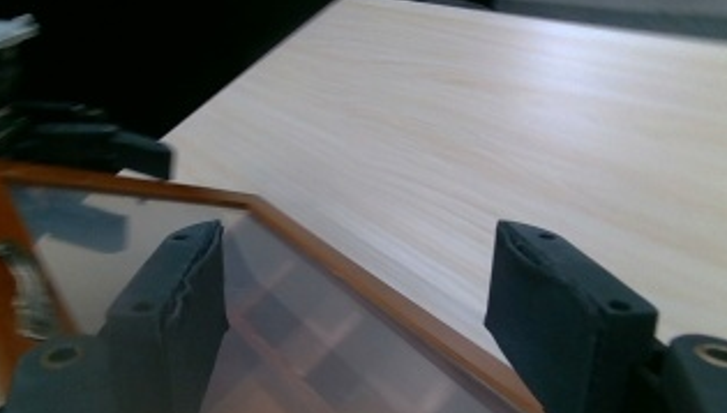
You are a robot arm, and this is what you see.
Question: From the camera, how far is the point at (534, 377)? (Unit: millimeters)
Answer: Roughly 88 mm.

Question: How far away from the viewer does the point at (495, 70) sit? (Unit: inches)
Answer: Roughly 19.0 in.

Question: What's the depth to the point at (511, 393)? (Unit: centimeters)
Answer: Roughly 23.0 cm.

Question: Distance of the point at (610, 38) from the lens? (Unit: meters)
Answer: Roughly 0.466 m.

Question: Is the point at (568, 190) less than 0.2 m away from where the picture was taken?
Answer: No.

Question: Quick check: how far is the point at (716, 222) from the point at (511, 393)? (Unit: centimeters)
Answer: Roughly 18.6 cm.

